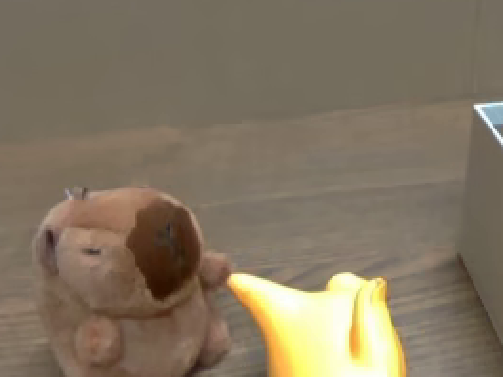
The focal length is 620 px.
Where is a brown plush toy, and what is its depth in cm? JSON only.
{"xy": [132, 273], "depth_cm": 25.8}
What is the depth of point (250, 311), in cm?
28.7
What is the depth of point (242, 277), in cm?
29.2
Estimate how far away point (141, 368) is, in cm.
28.4
